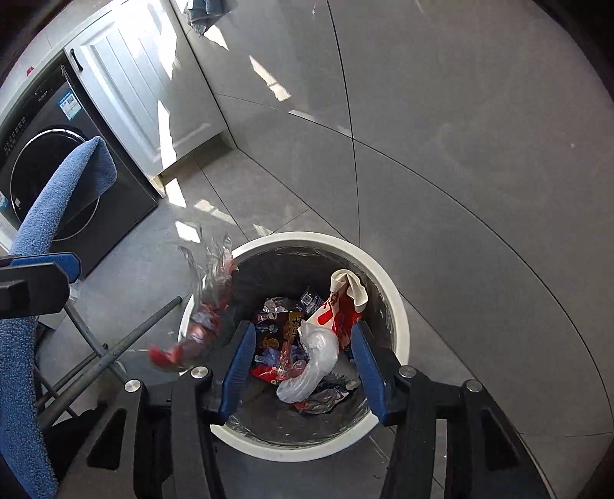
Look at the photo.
Question: Given the point at <289, 256> and the point at <169, 331>, return the one farther from the camera.
[A] the point at <289, 256> [B] the point at <169, 331>
Answer: B

Question: Depth estimate for the point at <204, 86>, please.
[A] 657 mm [B] 1236 mm [C] 349 mm
Answer: A

Question: Give me the depth of the point at <384, 144>.
[A] 374 mm [B] 253 mm [C] 553 mm
Answer: B

Question: In this picture, how far from the camera is the point at <137, 270>?
[A] 2213 mm [B] 410 mm [C] 1262 mm [D] 719 mm
Answer: D

